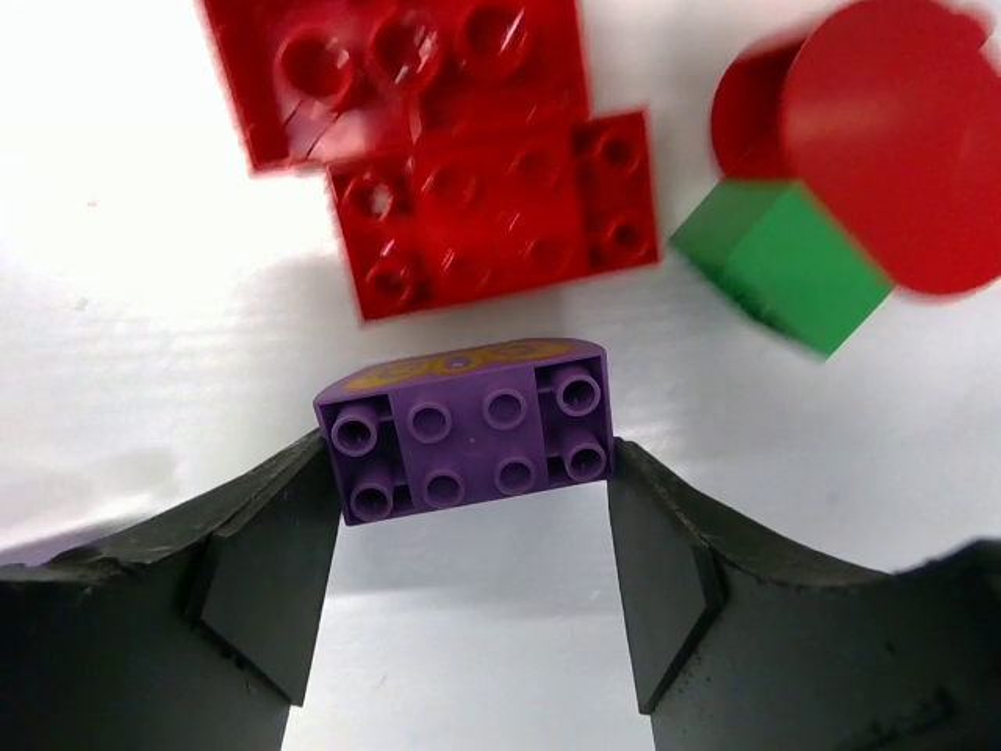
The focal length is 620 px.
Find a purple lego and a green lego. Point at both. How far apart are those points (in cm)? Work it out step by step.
Purple lego: at (485, 423), depth: about 13.0 cm
Green lego: at (767, 243), depth: about 11.3 cm
Offset in the image plane: about 6.3 cm
Depth offset = 13.0 - 11.3 = 1.7 cm
Total distance = sqrt(offset in the image plane^2 + depth offset^2) = sqrt(6.3^2 + 1.7^2) = 6.5 cm
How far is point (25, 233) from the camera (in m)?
0.131
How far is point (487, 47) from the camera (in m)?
0.107
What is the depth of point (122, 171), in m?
0.128
